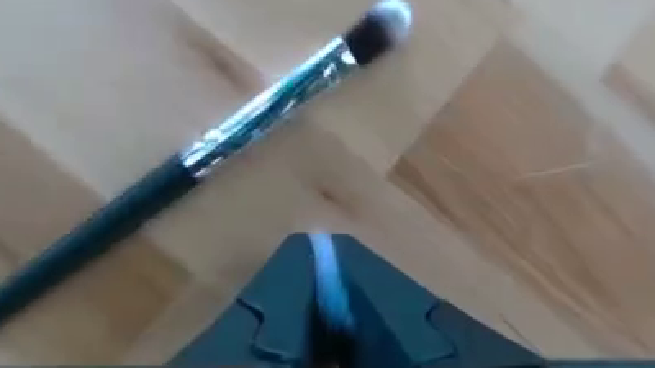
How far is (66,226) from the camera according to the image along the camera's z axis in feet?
0.40

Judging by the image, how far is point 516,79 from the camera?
0.399 feet

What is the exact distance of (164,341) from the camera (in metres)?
0.13

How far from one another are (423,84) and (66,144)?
0.272 ft

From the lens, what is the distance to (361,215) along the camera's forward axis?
0.12m

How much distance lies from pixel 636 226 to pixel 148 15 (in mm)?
121

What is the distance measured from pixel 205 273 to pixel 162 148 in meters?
0.03

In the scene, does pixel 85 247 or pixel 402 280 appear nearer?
pixel 402 280

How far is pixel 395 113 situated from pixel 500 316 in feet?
0.18

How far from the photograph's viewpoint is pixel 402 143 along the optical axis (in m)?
0.12

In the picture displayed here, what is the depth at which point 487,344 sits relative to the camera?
6.7 cm

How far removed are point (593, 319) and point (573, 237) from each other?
0.067 ft

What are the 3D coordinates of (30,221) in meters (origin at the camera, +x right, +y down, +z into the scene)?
(-0.070, 0.009, 0.120)

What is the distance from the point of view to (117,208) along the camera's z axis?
0.12 meters

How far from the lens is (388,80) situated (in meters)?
0.12

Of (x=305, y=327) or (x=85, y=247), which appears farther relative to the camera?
(x=85, y=247)

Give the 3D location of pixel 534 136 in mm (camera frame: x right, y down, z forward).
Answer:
(46, -11, 124)

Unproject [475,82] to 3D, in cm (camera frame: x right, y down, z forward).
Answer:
(3.3, -2.3, 12.1)

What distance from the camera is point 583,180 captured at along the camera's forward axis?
12.6 centimetres

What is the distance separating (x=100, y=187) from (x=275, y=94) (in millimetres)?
46
